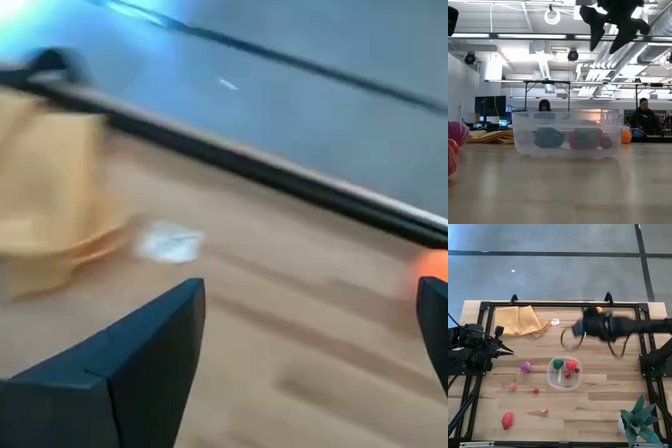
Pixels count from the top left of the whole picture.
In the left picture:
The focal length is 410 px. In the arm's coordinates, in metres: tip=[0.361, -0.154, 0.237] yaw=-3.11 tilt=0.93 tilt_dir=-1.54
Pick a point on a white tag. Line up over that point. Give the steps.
White tag: at (168, 243)
Where the gripper would land: (285, 418)
Gap right in the image ≈ -0.112 m
Gap up in the image ≈ 0.155 m
Image right, in the arm's axes = (cos(yaw), sin(yaw)) = (cos(-3.11), sin(-3.11)) = (-1.000, -0.032)
Image up, in the arm's axes = (-sin(yaw), cos(yaw)) = (0.032, -1.000)
Move = gap right * image right + gap up * image up = -0.112 * (-1.000, -0.032) + 0.155 * (0.032, -1.000) = (0.117, -0.151) m
Target = tip + move = (0.361, -0.154) + (0.117, -0.151) = (0.478, -0.305) m
Distance to move = sqrt(0.117^2 + (-0.151)^2) = 0.191 m
Lined up to begin with (within 0.02 m)? 0.191 >= 0.02, so no
